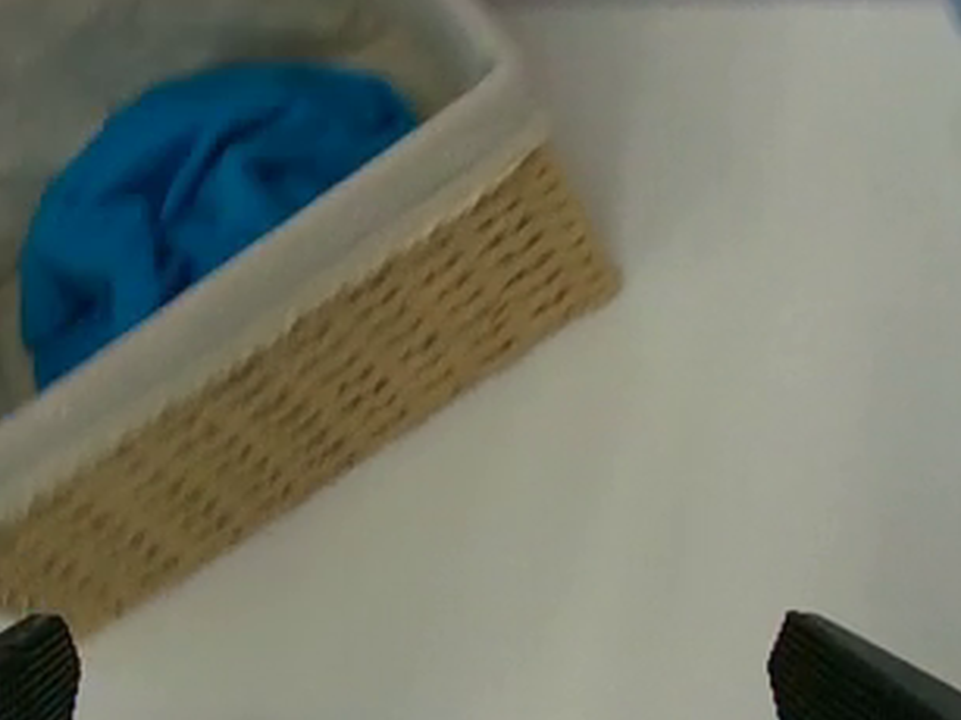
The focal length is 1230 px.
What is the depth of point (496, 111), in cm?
47.1
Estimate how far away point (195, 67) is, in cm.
68.0
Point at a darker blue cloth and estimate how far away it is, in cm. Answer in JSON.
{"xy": [198, 167], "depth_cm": 61.6}
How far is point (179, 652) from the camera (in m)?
0.635
